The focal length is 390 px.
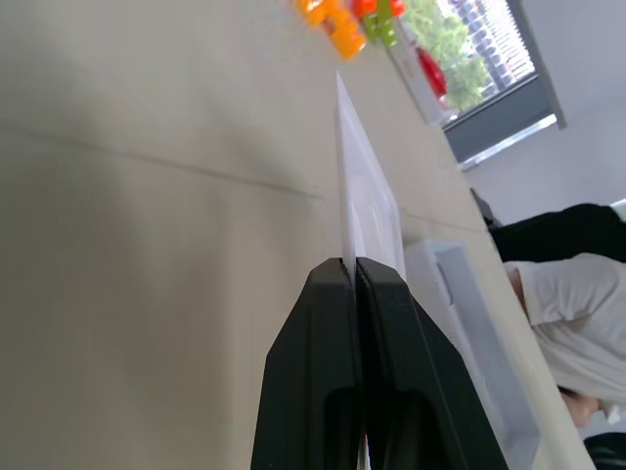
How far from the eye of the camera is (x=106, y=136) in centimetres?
14.0

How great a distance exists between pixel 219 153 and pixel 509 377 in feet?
1.02

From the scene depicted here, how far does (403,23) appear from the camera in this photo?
1.782 ft

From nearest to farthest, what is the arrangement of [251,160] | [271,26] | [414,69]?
1. [251,160]
2. [271,26]
3. [414,69]

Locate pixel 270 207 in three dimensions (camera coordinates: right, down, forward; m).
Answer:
(-0.022, -0.015, 0.199)

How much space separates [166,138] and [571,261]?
1.07 m

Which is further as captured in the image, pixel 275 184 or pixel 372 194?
pixel 275 184

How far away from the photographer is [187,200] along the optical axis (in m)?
0.16

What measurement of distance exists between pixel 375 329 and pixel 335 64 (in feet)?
1.11

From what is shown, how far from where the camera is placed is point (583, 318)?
37.47 inches

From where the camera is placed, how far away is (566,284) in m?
0.95

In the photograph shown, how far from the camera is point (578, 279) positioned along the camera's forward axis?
3.121 feet

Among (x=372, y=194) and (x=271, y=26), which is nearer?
(x=372, y=194)

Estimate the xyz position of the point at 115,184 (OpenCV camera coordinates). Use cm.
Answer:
(-7.0, -1.8, 13.5)

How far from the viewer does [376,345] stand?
0.07 metres

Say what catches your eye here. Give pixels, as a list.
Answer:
- insert (364,196)

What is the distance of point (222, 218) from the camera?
169mm
